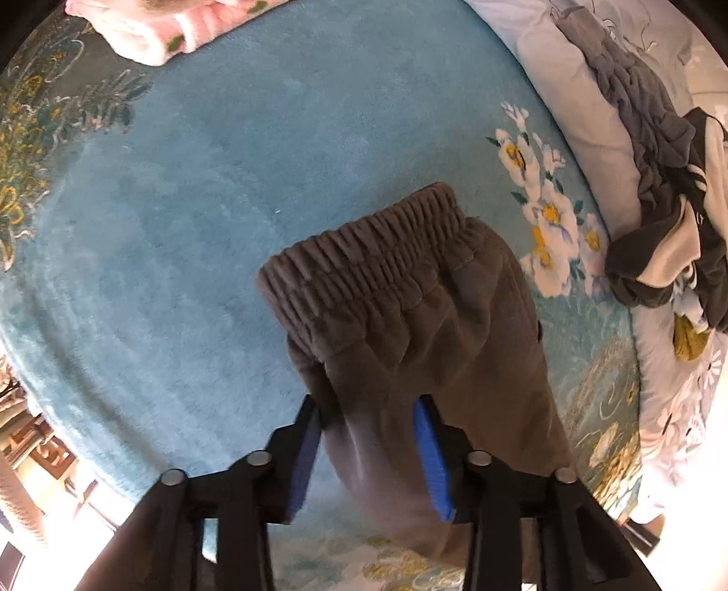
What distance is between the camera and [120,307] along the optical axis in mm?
150

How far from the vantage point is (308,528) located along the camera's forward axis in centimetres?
21.8

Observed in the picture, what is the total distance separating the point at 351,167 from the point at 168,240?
0.133 m

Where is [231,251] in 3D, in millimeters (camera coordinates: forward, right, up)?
(177, -85, 29)

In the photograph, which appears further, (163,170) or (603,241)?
(603,241)

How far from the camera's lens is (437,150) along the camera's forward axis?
8.26 inches

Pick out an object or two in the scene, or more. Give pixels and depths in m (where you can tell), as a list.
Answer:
- elastic waistband (365, 255)
- blue floral blanket (192, 202): 0.163 m

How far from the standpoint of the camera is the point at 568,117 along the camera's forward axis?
0.209 metres

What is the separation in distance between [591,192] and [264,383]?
389mm

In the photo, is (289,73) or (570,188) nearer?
(289,73)

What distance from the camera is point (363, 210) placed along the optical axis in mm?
198

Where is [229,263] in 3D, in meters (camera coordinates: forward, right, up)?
(0.177, -0.086, 0.022)

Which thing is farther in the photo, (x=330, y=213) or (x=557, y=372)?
(x=557, y=372)

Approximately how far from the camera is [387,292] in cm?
14.7

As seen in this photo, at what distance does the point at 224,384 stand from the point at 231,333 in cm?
3.7

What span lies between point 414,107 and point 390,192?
0.079 metres

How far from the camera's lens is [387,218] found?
14.3 centimetres

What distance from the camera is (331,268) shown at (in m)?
0.135
